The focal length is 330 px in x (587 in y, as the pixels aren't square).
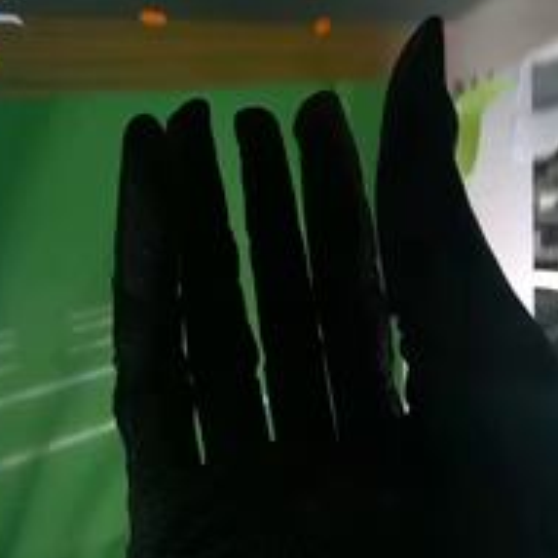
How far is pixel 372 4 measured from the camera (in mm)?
298

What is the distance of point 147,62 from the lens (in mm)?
318

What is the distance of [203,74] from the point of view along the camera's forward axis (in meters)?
0.367

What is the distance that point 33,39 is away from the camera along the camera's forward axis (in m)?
0.249

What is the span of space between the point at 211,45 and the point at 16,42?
150 mm

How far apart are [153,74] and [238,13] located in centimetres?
11.5

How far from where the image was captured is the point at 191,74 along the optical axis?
1.186 feet

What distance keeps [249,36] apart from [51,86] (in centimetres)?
19.4

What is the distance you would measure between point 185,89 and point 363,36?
0.207m

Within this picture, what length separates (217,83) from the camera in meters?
0.393

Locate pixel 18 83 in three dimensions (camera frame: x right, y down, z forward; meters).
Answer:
(-0.236, -0.100, 0.302)

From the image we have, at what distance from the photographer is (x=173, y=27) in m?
0.273

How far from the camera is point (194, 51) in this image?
314mm

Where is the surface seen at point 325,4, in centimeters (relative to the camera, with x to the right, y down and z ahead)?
(4.1, -13.6, 28.7)

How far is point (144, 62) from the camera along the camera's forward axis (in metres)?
0.317

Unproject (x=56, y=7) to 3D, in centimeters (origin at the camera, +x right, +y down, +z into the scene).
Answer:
(-15.0, -10.4, 22.5)
